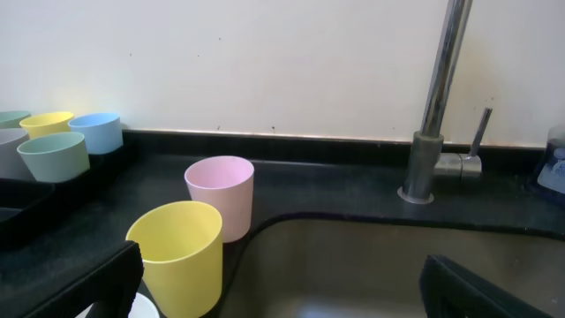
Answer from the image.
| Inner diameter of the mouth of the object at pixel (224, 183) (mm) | 65 |
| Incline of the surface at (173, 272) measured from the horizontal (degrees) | 89 |
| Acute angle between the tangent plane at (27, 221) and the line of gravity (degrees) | 2 |
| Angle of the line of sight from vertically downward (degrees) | 62 |
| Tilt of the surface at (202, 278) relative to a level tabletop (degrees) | 85 |
